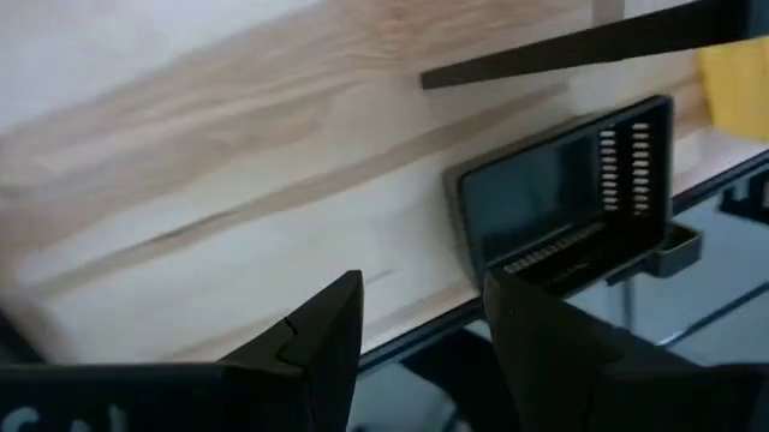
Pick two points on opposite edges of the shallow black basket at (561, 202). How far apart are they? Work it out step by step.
True size: about 15.0 cm
Edge pixels: (467, 245), (669, 171)
Size in the image = sqrt((669 - 467)^2 + (245 - 171)^2) = 215 px
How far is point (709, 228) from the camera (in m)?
0.390
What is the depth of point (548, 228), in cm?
31.5
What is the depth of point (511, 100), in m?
0.271
